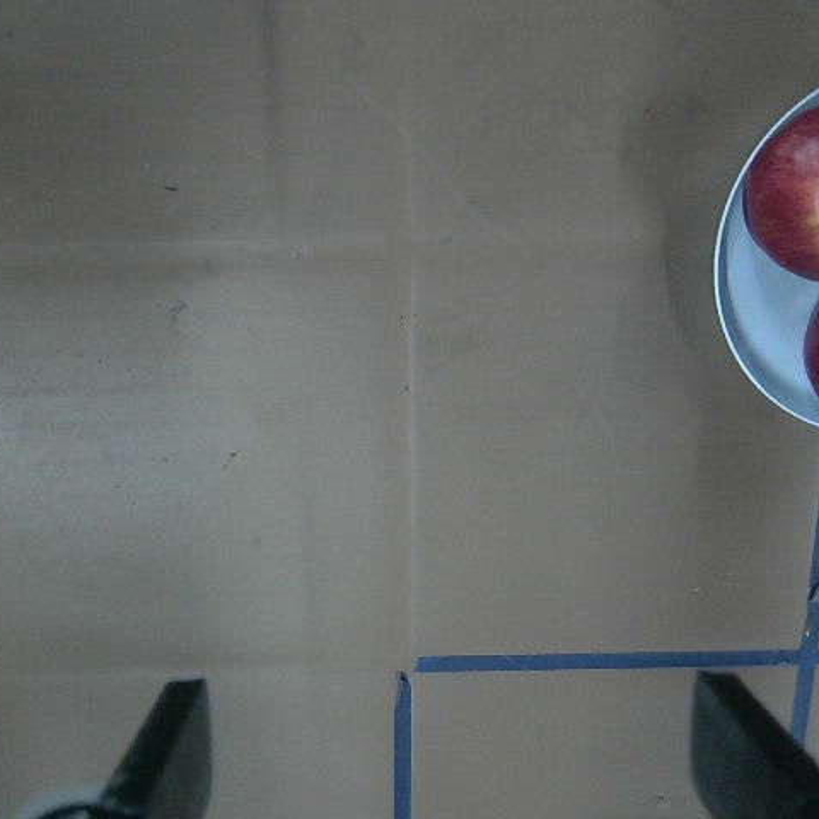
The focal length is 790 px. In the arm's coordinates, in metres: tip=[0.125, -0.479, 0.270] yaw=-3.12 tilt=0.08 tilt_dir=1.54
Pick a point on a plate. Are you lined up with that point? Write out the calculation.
Plate: at (765, 302)
Spot straight below the gripper: (413, 430)
Error right in the image ≈ 0.182 m
Error up in the image ≈ 0.066 m
Image right, in the arm's axes = (cos(yaw), sin(yaw)) = (cos(-3.12), sin(-3.12)) = (-1.000, -0.022)
Image up, in the arm's axes = (-sin(yaw), cos(yaw)) = (0.022, -1.000)
Move = error right × image right + error up × image up = 0.182 × (-1.000, -0.022) + 0.066 × (0.022, -1.000) = (-0.181, -0.070) m
Goal = tip + move = (0.125, -0.479) + (-0.181, -0.070) = (-0.056, -0.549) m
Length of the move = √((-0.181)² + (-0.070)²) = 0.194 m
Lined up (within 0.02 m)? 0.194 ≥ 0.02, so no
